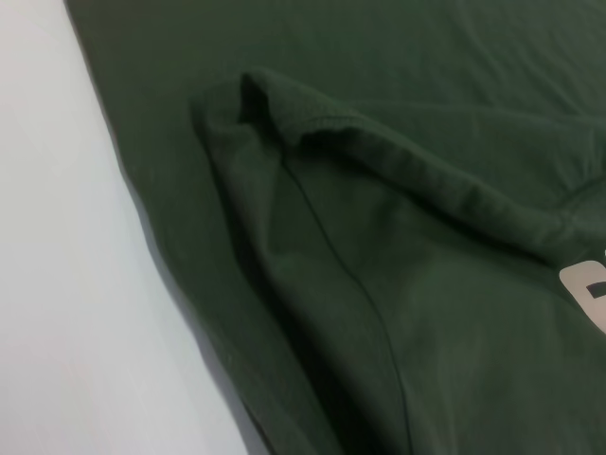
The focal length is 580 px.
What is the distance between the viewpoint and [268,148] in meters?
0.262

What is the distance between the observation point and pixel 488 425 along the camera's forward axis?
0.749ft

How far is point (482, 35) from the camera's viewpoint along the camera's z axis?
0.384m

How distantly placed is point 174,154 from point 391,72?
0.486 ft

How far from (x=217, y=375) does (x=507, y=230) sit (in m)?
0.164

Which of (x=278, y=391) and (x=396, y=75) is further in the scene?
(x=396, y=75)

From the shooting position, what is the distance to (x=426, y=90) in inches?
13.13

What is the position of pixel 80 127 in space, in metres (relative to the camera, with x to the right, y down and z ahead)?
(-0.088, -0.042, 0.237)

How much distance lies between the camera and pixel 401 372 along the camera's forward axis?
0.725ft

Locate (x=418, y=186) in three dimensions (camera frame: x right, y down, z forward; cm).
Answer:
(5.9, -2.2, 27.9)

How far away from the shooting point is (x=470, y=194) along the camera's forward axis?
0.278 meters

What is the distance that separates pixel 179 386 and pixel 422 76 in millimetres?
232

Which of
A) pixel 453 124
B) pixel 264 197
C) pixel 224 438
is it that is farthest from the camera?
pixel 453 124

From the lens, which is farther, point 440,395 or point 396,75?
point 396,75

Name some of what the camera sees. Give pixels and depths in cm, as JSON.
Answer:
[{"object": "shirt", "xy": [399, 67], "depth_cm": 33.6}, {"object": "folded sleeve hem", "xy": [399, 152], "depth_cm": 27.4}]

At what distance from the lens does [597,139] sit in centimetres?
36.6

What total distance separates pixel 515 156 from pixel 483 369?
0.461ft

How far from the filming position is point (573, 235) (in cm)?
30.2
